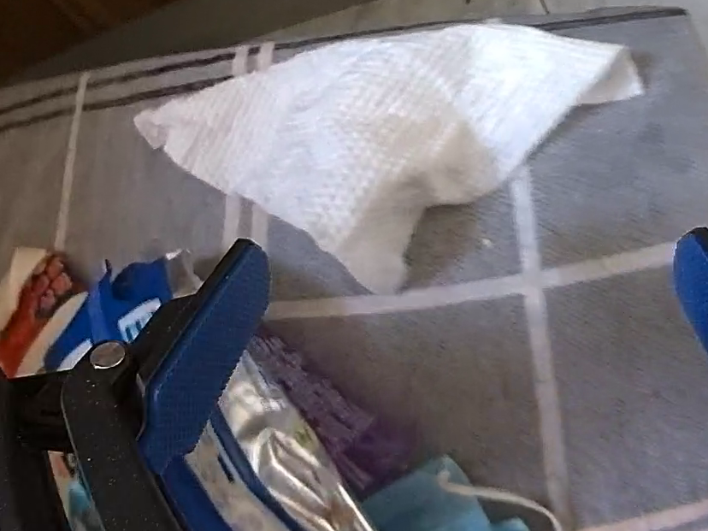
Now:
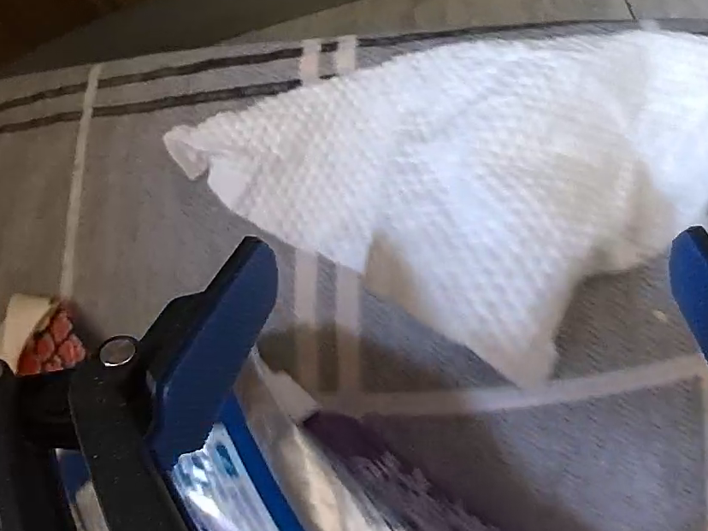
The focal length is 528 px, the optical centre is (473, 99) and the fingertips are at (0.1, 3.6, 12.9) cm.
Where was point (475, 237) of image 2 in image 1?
[322, 165]
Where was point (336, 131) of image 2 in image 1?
[254, 108]
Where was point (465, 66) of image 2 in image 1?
[339, 57]
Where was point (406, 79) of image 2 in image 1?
[302, 69]
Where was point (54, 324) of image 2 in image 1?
[49, 267]
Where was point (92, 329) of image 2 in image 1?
[79, 270]
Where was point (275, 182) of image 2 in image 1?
[209, 145]
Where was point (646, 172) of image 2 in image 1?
[470, 130]
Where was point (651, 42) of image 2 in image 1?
[472, 32]
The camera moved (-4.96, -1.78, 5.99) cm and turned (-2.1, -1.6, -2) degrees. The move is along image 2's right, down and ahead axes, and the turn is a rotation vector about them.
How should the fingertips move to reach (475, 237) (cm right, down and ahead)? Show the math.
In image 1: (322, 165)
Lens distortion: small
With the camera's turn undone = (322, 165) rotated by (2.1, 1.6, 2) degrees = (337, 140)
Shift in x = 337 - 475 = -138 px
Pixels from centre = 337 - 473 = -136 px
Depth = (focal length * move right - pixels from centre * move ahead) / shift = (528 * (-4.96) - (-136) * 5.99) / (-138) = (-2618.88 - (-814.64)) / (-138) = -1804.24 / (-138) = 13.1 cm
Right of the camera = (x - centre x) * depth / focal length = (475 - 473) * 13.1 / 528 = 0.0 cm
Down from the camera = (y - centre y) * depth / focal length = (237 - 99) * 13.1 / 528 = 3.4 cm
From the fingertips = (right, down, depth) - fingertips = (0.0, 3.4, 13.1) - (0.1, 3.6, 12.9) = (-0.1, -0.2, 0.2) cm
Between the fingers? yes
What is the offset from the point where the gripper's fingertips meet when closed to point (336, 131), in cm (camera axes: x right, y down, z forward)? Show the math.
In image 1: (254, 108)
Lens distortion: too large to triangulate
Depth ~ 16.7 cm
Right of the camera ~ -4.5 cm
Down from the camera ~ 1.0 cm
From the fingertips = (right, down, depth) - fingertips = (-4.5, 1.0, 16.7) - (0.1, 3.6, 12.9) = (-4.6, -2.6, 3.8) cm
Between the fingers? no
